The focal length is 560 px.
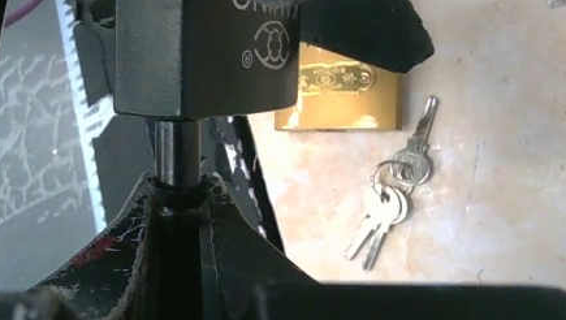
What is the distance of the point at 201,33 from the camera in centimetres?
9.5

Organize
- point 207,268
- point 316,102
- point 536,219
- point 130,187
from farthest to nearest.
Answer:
point 130,187 → point 316,102 → point 536,219 → point 207,268

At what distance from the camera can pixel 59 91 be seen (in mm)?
406

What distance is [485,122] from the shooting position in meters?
0.269

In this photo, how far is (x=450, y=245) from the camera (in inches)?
10.82

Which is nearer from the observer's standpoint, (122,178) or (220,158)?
(220,158)

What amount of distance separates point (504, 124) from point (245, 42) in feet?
0.629

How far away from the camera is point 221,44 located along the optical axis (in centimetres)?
10.0

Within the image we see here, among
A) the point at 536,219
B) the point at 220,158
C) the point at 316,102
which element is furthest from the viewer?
the point at 220,158

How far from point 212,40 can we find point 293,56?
0.024 metres

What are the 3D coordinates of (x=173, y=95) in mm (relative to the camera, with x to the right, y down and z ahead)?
(-19, -11, 95)

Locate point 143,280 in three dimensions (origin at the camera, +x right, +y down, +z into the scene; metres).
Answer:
(-0.020, 0.017, 0.079)

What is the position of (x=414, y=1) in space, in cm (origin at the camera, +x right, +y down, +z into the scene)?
(6.5, -7.9, 28.6)

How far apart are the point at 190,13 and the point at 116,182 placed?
0.985 feet

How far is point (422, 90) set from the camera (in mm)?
283

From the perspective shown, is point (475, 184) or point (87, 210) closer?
point (475, 184)

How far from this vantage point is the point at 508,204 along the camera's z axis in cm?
26.4

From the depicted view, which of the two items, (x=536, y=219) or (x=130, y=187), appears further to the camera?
(x=130, y=187)

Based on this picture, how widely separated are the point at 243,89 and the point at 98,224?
304mm

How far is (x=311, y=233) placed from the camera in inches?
12.16

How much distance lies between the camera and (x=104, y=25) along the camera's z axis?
1.248 ft

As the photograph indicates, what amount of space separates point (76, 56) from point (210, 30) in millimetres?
339

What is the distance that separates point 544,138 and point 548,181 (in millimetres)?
18
